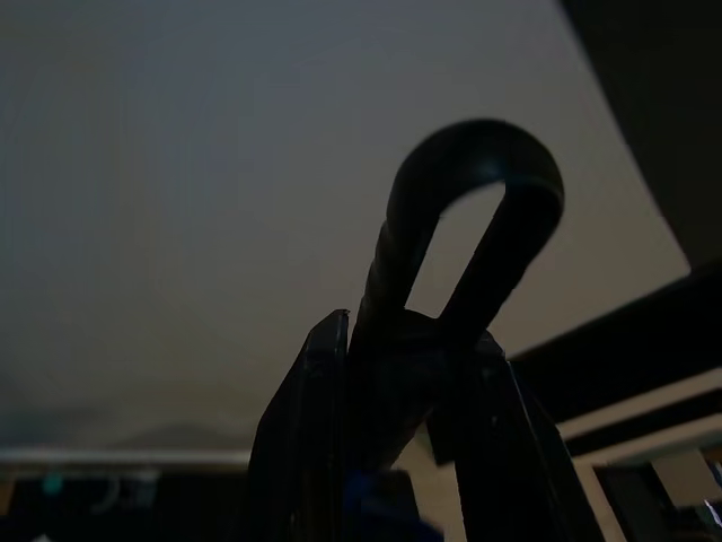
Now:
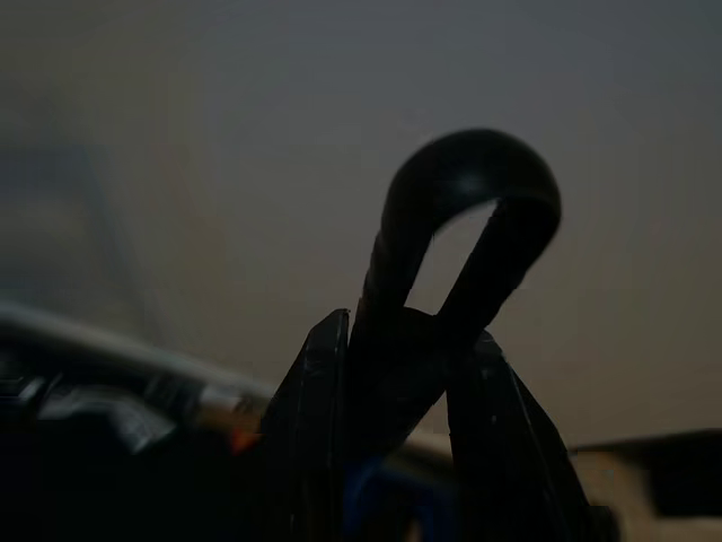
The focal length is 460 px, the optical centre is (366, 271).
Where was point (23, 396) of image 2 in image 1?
out of view
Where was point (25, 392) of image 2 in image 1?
out of view
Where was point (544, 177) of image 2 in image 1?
on the gripper
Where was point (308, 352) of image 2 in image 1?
on the gripper
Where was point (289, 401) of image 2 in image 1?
on the gripper
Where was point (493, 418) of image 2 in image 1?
on the gripper
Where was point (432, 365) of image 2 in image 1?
on the gripper
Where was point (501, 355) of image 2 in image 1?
on the gripper
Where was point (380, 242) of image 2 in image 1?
on the gripper
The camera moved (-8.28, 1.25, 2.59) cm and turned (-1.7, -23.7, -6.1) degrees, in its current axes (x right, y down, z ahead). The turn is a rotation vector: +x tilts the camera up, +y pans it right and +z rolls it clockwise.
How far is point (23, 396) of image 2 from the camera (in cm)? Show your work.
Same point in image 1: out of view, so can't triangulate
Depth ≈ 66.3 cm
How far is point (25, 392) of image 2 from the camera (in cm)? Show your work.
Same point in image 1: out of view, so can't triangulate
Depth ≈ 66.6 cm
